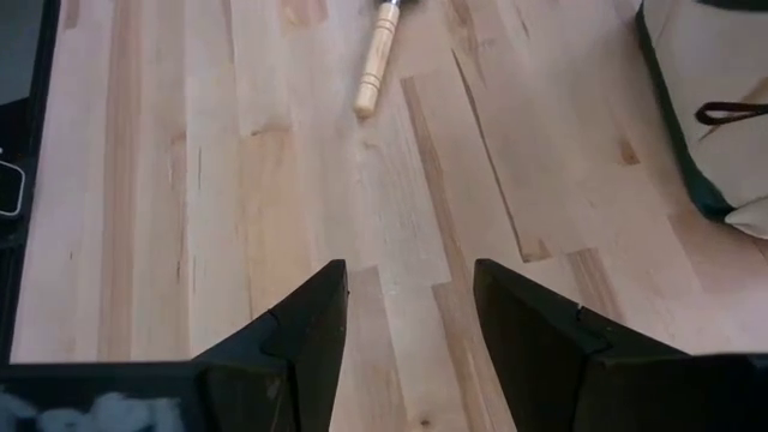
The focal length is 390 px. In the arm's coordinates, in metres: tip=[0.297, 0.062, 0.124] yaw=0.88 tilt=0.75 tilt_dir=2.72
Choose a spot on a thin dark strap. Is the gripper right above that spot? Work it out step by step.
Thin dark strap: pixel (737, 112)
Where the gripper would land: (453, 322)
Gap right in the picture ≈ 0.143 m
Gap up in the picture ≈ 0.091 m
Picture right, in the arm's axes = (cos(yaw), sin(yaw)) = (cos(0.88), sin(0.88)) = (0.637, 0.771)
Picture up, in the arm's axes = (-sin(yaw), cos(yaw)) = (-0.771, 0.637)
Move = gap right × picture right + gap up × picture up = 0.143 × (0.637, 0.771) + 0.091 × (-0.771, 0.637) = (0.021, 0.168) m
Goal = tip + move = (0.297, 0.062) + (0.021, 0.168) = (0.318, 0.230) m
Distance to move = √(0.021² + 0.168²) = 0.169 m
Lined up (within 0.02 m)? 0.169 ≥ 0.02, so no
